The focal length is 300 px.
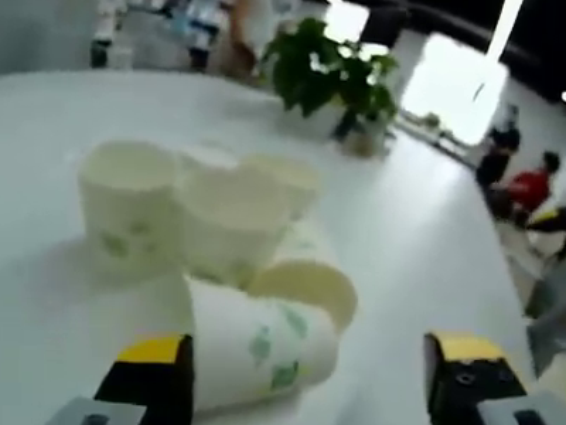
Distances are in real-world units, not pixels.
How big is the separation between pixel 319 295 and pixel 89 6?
3.480ft

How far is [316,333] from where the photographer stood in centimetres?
14.1

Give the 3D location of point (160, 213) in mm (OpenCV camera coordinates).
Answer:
(-73, 1, 170)

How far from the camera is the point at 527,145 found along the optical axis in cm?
388.9

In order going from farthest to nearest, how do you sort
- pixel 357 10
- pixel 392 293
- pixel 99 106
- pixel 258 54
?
pixel 357 10
pixel 258 54
pixel 99 106
pixel 392 293

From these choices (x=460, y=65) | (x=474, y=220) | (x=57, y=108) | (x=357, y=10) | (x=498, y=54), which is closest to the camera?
(x=57, y=108)

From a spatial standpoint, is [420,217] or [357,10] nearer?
[420,217]

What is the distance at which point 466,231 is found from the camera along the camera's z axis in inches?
22.43

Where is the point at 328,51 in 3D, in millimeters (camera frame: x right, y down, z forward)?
(101, -366, 612)

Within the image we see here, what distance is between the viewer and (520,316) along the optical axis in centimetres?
33.1

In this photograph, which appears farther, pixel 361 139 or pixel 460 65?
pixel 460 65

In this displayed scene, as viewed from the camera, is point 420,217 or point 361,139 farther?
point 361,139

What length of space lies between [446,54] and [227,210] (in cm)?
570.3

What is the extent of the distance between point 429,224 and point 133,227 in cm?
51.0

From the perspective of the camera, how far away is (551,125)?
356.4 cm

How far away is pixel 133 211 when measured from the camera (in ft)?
0.535

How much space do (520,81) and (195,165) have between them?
5.889m

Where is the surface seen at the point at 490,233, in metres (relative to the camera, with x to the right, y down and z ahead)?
(0.525, 0.054, 0.634)

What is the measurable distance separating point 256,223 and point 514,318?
16.01 inches

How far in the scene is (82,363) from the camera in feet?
0.439

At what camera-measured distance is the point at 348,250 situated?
13.71 inches

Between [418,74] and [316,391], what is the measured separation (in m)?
5.623

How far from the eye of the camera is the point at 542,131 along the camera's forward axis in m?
3.678
